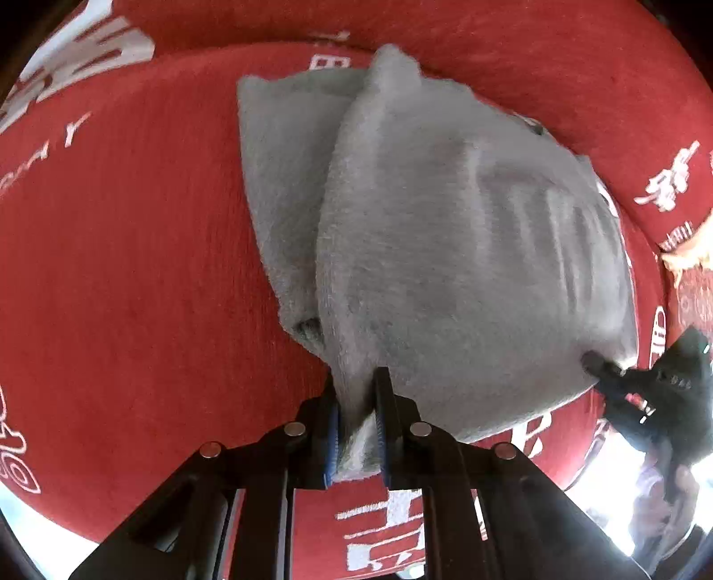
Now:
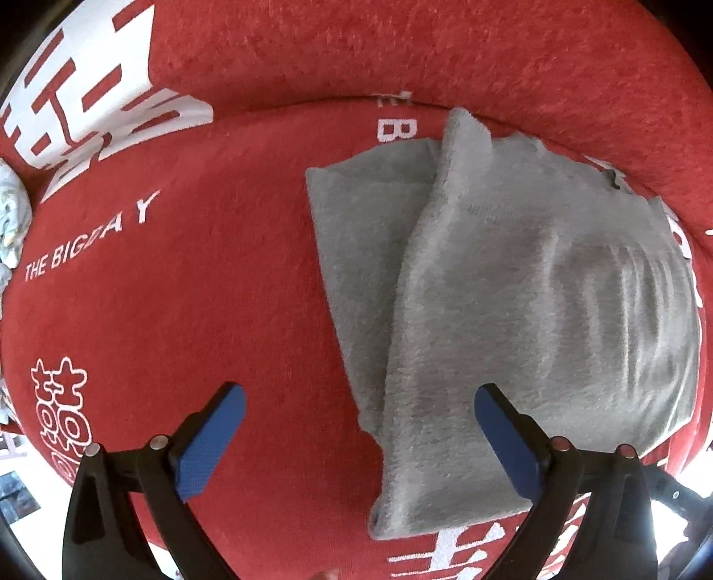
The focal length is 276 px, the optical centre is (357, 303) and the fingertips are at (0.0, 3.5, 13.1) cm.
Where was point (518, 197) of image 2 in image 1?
[445, 115]
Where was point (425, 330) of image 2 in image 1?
[356, 200]
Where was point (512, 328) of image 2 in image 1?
[444, 211]
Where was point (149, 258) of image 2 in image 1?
[69, 176]
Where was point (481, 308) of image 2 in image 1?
[411, 192]
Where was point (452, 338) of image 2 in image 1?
[383, 214]
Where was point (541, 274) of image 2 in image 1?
[467, 172]
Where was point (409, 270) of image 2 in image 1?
[338, 146]
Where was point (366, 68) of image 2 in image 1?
[311, 6]
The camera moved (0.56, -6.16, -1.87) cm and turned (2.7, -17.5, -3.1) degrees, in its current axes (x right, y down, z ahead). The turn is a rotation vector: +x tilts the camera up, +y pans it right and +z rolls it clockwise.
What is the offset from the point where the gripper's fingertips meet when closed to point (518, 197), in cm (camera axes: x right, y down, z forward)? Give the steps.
Match in image 1: (445, 115)
Lens distortion: too large to triangulate
Depth ≈ 18.0 cm
Right of the camera ≈ 12.9 cm
Down from the camera ≈ -8.5 cm
Offset = (right, down, depth) - fingertips = (12.9, -8.5, 18.0) - (0.0, 3.5, 13.1) = (12.9, -12.0, 4.9) cm
Would closing now pinch that exact spot? no
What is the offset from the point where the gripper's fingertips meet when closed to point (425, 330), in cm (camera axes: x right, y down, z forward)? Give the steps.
Match in image 1: (356, 200)
Lens distortion: small
Corrected for the turn = (356, 200) rotated by (-2.7, 17.5, 3.1) degrees = (448, 212)
Disparity in y = 212 - 330 = -118 px
Pixels from centre = 212 - 303 = -91 px
Depth = (focal length · move down - pixels from centre · move ahead) / disparity = (276 · (-6.16) - (-91) · (-1.87)) / (-118) = (-1700.16 - 170.17) / (-118) = -1870.33 / (-118) = 15.9 cm
Right of the camera = (x - centre x) · depth / focal length = (425 - 357) · 15.9 / 276 = 3.9 cm
Down from the camera = (y - centre y) · depth / focal length = (330 - 303) · 15.9 / 276 = 1.6 cm
Offset = (right, down, depth) - fingertips = (3.9, 1.6, 15.9) - (0.0, 3.5, 13.1) = (3.9, -1.9, 2.8) cm
Would closing now pinch that exact spot? no
